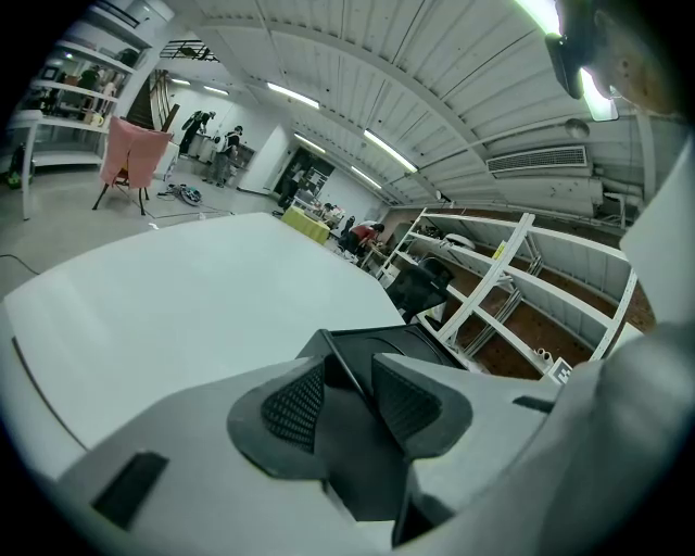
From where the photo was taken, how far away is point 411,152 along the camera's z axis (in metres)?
2.87

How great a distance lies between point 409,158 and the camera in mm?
3086

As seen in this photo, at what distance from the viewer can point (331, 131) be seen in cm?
373.2

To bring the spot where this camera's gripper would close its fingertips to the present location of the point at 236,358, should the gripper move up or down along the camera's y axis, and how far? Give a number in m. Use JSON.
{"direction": "down", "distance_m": 0.029}

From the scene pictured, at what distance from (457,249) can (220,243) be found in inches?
81.23

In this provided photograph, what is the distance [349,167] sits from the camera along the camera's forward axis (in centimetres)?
471.2

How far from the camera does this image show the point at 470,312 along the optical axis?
1.20 meters

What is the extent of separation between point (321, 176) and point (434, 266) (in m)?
5.01

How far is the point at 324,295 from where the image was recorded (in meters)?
0.36

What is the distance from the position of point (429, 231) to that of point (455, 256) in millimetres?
678

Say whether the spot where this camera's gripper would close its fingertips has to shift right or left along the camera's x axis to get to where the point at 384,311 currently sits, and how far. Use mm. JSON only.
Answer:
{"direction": "right", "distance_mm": 109}

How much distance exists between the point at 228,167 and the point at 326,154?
3005 mm

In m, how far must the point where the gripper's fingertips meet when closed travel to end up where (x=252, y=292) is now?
0.20

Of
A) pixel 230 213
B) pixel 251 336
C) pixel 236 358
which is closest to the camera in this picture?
pixel 236 358

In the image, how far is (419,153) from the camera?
8.862 ft

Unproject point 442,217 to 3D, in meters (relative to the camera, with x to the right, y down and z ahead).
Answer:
(1.464, -0.923, 2.285)

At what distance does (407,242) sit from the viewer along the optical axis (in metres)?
3.19

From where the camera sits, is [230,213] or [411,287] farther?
[230,213]

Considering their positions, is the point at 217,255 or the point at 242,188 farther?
the point at 242,188

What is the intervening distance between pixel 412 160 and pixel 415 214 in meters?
1.62

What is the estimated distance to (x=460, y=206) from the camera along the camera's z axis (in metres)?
2.90

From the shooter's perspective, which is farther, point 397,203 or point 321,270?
point 397,203

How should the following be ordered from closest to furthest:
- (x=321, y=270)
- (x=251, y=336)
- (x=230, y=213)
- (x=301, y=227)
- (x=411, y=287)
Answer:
(x=251, y=336) < (x=321, y=270) < (x=411, y=287) < (x=301, y=227) < (x=230, y=213)

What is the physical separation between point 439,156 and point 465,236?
157.9 centimetres

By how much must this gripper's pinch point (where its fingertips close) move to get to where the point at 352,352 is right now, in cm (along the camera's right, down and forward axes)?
(-0.5, 1.0, 2.0)

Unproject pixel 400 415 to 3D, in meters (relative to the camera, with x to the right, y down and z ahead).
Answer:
(0.031, 0.085, 0.080)

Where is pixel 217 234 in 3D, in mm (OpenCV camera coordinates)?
(-272, -89, 282)
